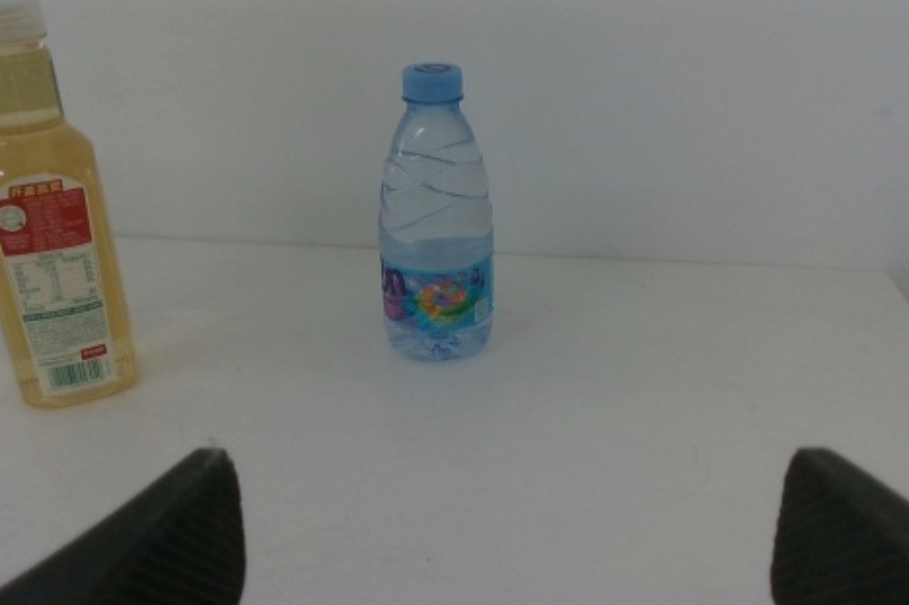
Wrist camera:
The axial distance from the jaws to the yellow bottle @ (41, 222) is 30.3cm.
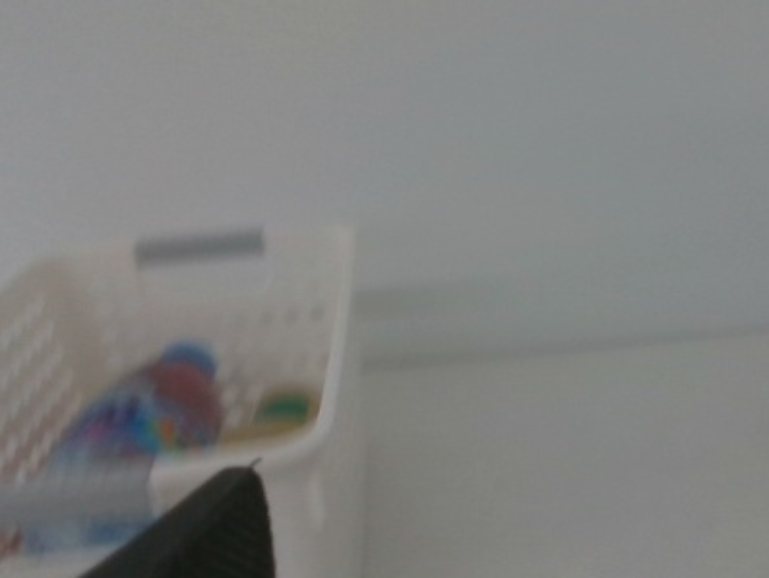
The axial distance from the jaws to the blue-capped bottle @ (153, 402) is 27.0cm.
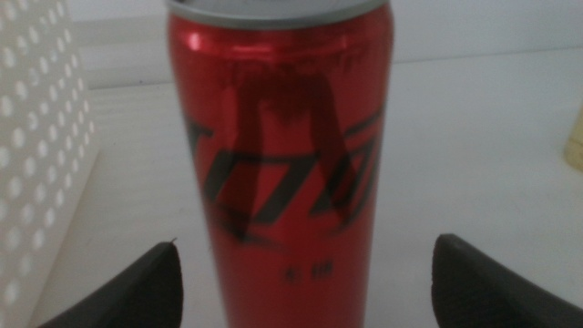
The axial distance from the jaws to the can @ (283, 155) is 5.1cm.
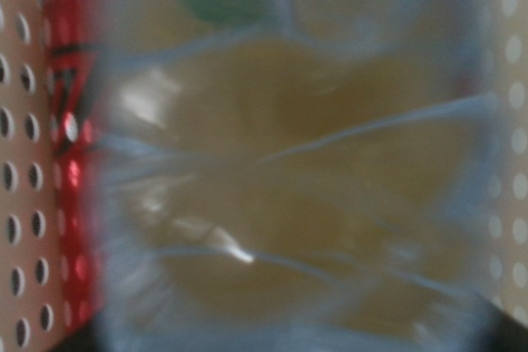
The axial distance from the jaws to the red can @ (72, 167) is 8.1cm.
